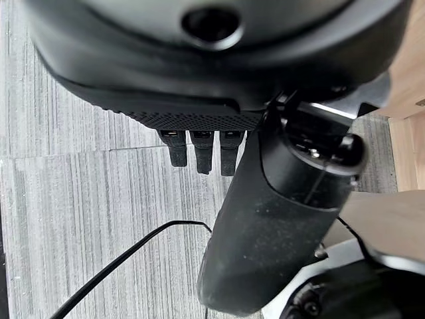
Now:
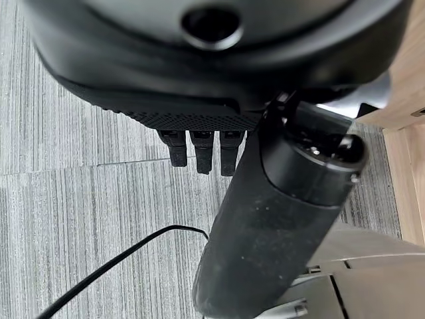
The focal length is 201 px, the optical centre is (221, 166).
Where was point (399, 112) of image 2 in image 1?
[405, 101]
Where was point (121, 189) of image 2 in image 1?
[132, 173]
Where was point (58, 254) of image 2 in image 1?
[75, 233]
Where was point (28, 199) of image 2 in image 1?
[45, 181]
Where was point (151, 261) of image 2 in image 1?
[161, 240]
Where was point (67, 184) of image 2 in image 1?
[81, 168]
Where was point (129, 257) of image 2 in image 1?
[140, 236]
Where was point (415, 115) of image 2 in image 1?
[420, 105]
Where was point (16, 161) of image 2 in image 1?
[33, 145]
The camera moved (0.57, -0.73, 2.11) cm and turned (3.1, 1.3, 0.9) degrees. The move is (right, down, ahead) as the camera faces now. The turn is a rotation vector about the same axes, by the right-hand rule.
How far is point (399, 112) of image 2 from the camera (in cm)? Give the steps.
Same point in image 1: (405, 101)
Lens distortion: small
Corrected for the turn = (405, 101) rotated by (-3.1, -1.3, -0.9) degrees = (393, 111)
Parallax in x = 393 − 399 = -6 px, too small to triangulate
Depth ≈ 44.4 cm
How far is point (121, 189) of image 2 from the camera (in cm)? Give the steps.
Same point in image 1: (132, 173)
Lens distortion: small
Corrected for the turn = (132, 173) rotated by (-3.1, -1.3, -0.9) degrees = (126, 186)
Parallax in x = 126 − 121 = 5 px, too small to triangulate
Depth ≈ 57.0 cm
